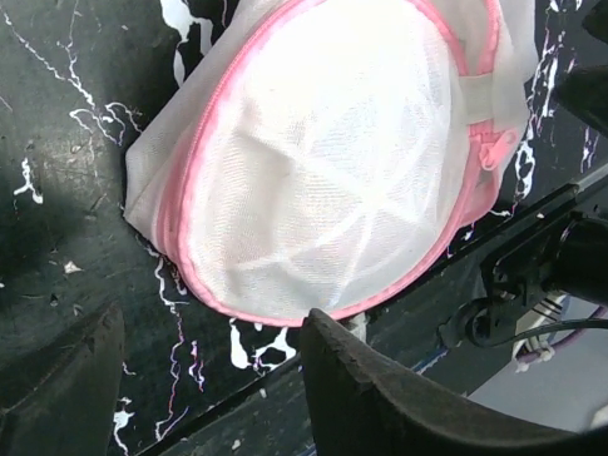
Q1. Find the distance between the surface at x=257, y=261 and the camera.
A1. 213mm.

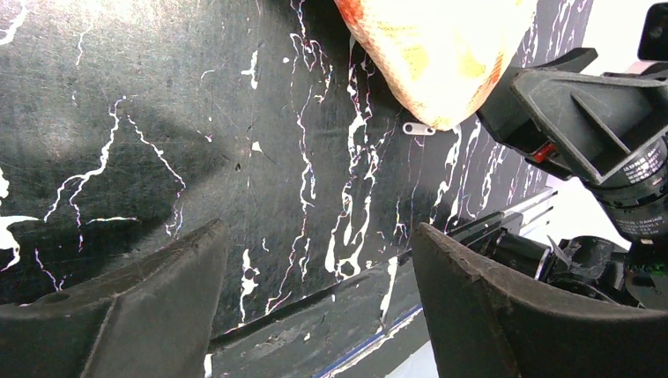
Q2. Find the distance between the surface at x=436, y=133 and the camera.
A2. 307mm.

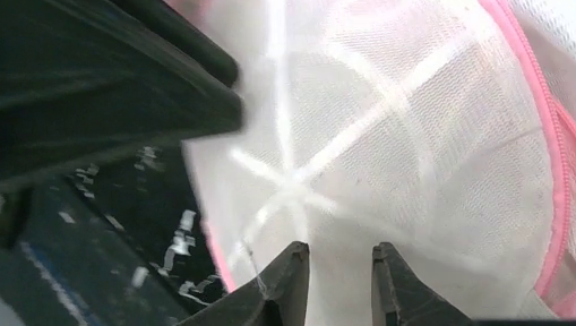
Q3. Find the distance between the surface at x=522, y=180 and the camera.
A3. 121mm.

